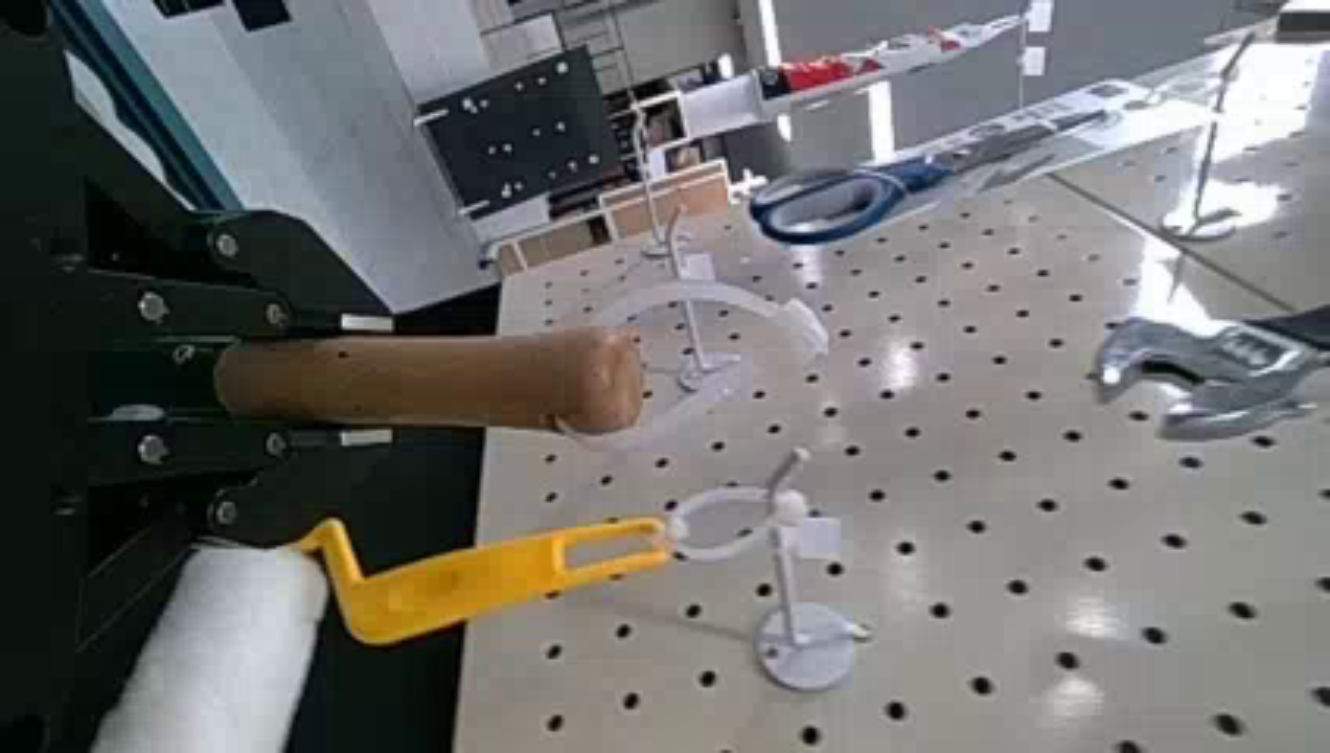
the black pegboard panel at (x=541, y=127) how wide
Roughly 67.8 centimeters.
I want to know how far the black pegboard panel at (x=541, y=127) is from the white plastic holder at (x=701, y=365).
Roughly 392.6 centimeters.
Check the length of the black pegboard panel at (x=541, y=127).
Roughly 98.5 centimeters.
